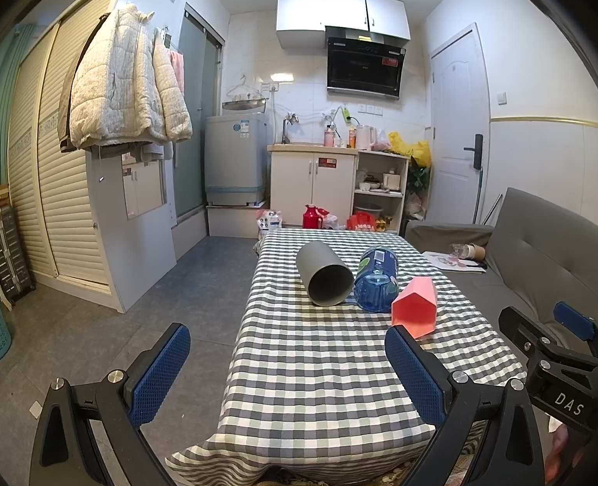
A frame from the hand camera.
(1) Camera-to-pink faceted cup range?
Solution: 0.9 ft.
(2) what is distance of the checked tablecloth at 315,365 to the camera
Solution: 0.8 ft.
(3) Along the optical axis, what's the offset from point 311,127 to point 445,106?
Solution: -1.9 ft.
